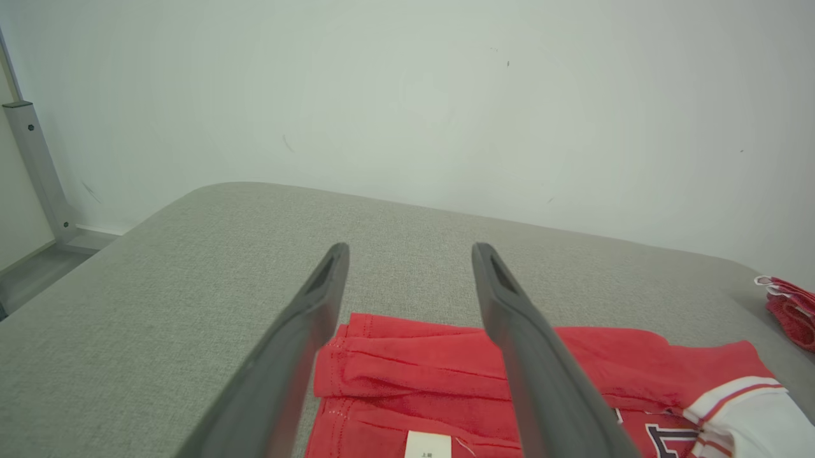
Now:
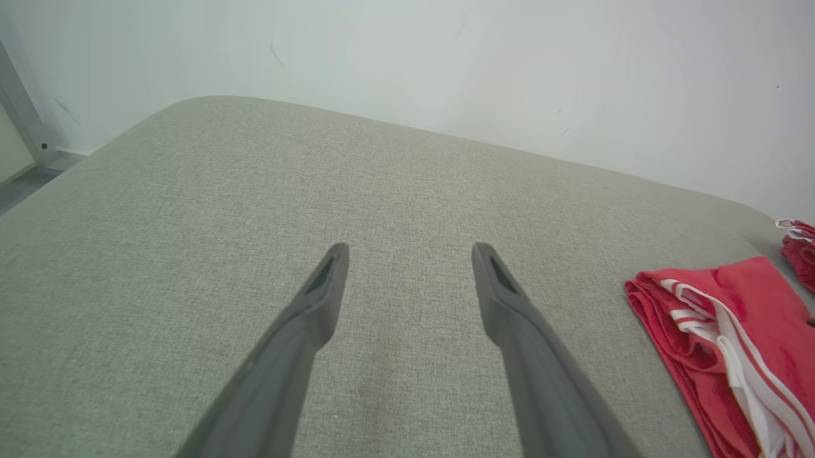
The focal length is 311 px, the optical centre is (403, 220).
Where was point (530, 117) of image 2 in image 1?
[516, 189]
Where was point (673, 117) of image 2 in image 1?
[649, 183]
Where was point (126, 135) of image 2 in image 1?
[151, 221]
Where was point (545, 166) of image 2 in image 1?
[531, 237]
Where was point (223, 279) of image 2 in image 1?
[236, 358]
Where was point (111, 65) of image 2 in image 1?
[137, 154]
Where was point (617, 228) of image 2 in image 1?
[600, 294]
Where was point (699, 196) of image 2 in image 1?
[683, 256]
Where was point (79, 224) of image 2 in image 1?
[108, 308]
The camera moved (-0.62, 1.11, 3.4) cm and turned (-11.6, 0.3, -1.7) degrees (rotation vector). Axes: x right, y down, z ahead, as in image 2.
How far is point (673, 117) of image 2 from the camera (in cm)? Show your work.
Match in image 1: (649, 183)
Lens distortion: too large to triangulate
Depth ≈ 60.3 cm
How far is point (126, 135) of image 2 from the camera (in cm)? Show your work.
Match in image 1: (151, 221)
Lens distortion: too large to triangulate
Depth ≈ 32.7 cm
